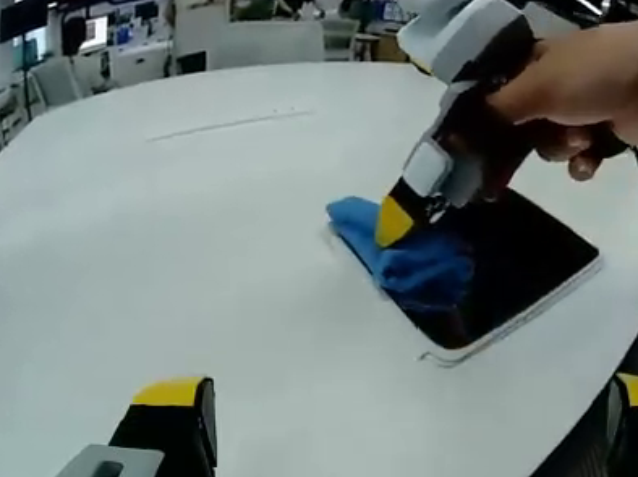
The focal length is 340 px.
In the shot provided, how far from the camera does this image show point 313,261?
28.1 cm

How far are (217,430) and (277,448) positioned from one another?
0.036m

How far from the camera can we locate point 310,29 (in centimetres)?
117.2

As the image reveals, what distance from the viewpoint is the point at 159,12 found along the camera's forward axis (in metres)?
3.778

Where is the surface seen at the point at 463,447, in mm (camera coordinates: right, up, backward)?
(72, -115, -150)

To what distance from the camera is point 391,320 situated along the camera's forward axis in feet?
0.747

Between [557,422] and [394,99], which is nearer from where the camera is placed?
[557,422]

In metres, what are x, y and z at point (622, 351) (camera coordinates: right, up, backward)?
(0.231, -0.093, -0.179)

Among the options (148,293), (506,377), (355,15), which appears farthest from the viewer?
(355,15)

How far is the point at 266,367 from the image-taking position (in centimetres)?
20.1

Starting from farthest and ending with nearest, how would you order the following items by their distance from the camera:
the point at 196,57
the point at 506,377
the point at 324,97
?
the point at 196,57, the point at 324,97, the point at 506,377

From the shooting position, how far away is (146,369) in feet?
0.643

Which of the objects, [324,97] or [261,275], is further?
[324,97]

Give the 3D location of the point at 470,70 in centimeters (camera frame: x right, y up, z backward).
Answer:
(7.7, 9.3, -15.7)

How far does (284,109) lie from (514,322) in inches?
22.61

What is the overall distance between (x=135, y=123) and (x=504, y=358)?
756mm

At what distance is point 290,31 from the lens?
1.147m

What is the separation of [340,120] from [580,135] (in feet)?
1.587

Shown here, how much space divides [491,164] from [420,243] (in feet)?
0.256

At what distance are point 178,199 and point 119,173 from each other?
0.160m

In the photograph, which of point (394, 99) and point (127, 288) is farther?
point (394, 99)

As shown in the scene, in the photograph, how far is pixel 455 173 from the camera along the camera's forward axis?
18.5 cm

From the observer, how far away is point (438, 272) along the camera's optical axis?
22.6 centimetres
